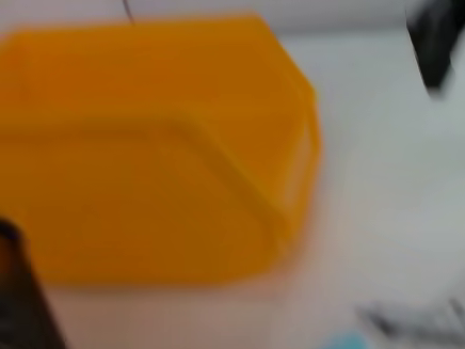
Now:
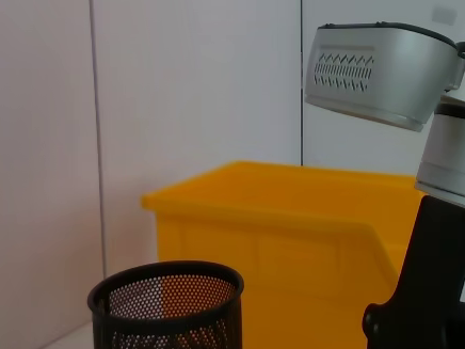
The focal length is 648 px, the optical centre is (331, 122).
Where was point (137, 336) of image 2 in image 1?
out of view
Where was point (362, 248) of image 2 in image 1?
[186, 138]
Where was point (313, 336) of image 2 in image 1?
[153, 243]
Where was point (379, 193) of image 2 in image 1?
[208, 44]
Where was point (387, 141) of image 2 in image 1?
out of view
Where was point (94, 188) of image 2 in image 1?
out of view
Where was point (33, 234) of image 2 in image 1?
out of view
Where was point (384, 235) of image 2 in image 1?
[225, 92]
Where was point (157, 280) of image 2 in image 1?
out of view
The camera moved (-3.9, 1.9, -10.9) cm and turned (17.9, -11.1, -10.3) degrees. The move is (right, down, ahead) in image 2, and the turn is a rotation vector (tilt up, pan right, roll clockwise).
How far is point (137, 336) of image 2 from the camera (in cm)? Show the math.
In image 1: out of view, so can't triangulate
Depth ≈ 32.4 cm
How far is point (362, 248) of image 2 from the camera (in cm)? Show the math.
In image 1: (186, 138)
Lens distortion: small
Corrected for the turn = (186, 138) rotated by (-17.9, 11.1, 10.3) degrees = (291, 329)
Disparity in y = 329 - 248 = 81 px
Pixels from centre = 329 - 122 = 207 px
Depth = (focal length * move down - pixels from centre * move ahead) / disparity = (648 * 1.9 - 207 * (-10.9)) / 81 = (1231.2 - (-2256.3)) / 81 = 3487.5 / 81 = 43.1 cm
